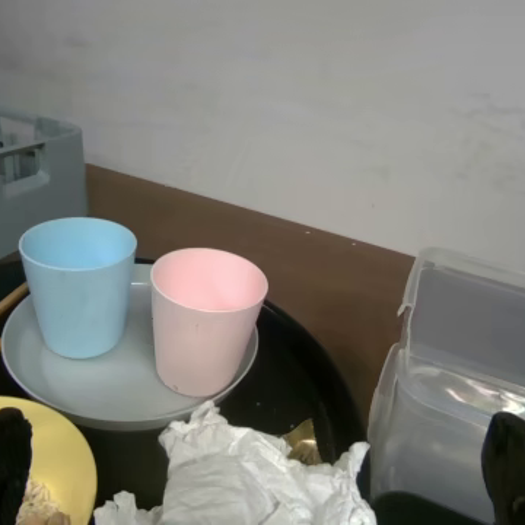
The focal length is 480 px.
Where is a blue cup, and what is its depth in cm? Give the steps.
Pixel: (78, 248)
Edges: (78, 218), (78, 358)
Apparent span = 358 − 218 = 140 px
Physical span ≈ 10.3 cm
Distance from the camera = focal length × physical span / apparent span = 480 × 10.3 / 140 = 35.3 cm
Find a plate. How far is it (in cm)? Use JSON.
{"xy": [107, 388], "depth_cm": 33.0}
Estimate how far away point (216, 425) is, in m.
0.277
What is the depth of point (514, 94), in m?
0.501
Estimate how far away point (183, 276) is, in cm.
33.2
